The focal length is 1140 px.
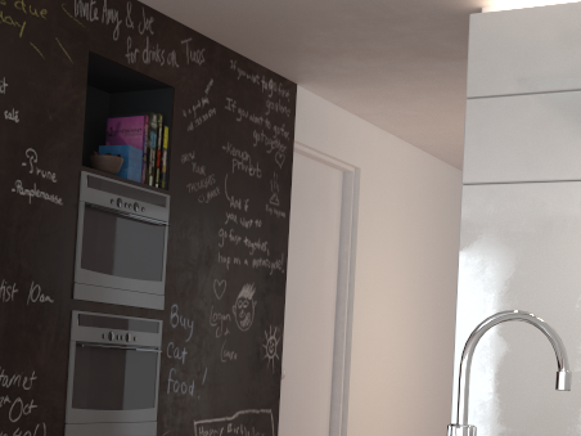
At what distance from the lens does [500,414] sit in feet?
13.1

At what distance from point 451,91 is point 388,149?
1047 millimetres

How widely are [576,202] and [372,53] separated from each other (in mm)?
1387

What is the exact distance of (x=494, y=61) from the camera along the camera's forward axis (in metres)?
4.19

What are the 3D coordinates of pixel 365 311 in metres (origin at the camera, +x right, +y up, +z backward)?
(0.41, -0.52, -6.37)

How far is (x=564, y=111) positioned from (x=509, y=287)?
0.63 metres

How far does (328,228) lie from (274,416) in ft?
3.97

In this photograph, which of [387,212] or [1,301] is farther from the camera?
[387,212]

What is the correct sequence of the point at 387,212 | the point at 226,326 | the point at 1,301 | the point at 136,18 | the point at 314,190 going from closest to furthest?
the point at 1,301
the point at 136,18
the point at 226,326
the point at 314,190
the point at 387,212

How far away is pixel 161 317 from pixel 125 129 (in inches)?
30.0

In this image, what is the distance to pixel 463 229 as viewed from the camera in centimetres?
415

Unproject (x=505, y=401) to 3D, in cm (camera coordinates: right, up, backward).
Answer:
(74, -64, -400)

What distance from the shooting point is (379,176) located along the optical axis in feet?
21.5

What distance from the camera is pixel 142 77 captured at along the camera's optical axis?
450 centimetres

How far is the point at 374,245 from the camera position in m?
6.49

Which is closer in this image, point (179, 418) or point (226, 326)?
point (179, 418)

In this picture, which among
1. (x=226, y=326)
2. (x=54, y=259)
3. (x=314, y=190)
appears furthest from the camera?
(x=314, y=190)

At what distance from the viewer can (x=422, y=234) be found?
7157 millimetres

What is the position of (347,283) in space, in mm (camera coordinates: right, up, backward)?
(306, -357, -6240)

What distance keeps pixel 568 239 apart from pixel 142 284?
5.15 ft

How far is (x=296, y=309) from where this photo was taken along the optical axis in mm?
5809

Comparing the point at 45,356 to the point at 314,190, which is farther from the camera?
the point at 314,190

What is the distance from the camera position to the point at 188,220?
472 centimetres
